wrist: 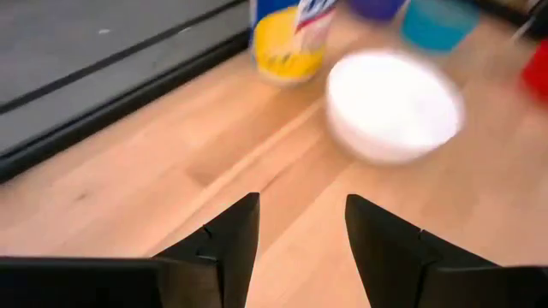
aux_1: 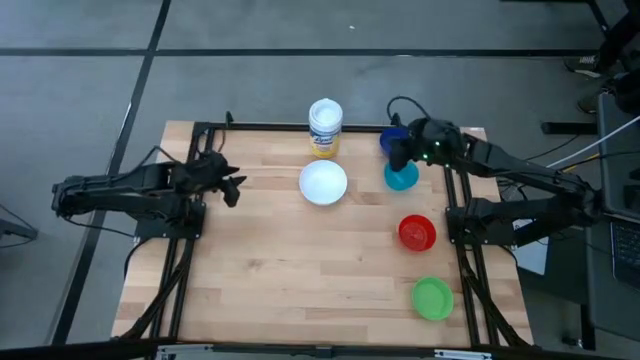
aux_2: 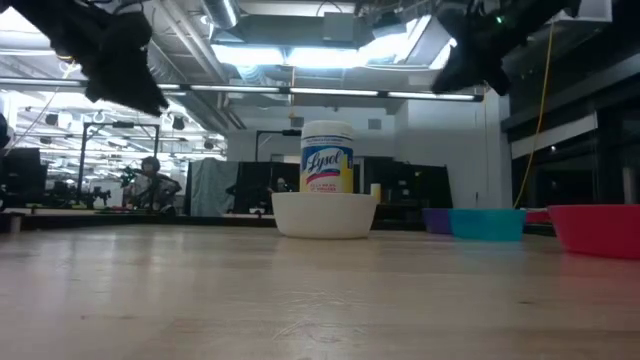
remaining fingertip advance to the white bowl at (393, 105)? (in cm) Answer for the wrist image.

25.8 cm

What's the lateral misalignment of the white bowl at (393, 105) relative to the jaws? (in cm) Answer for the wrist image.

13.8 cm right

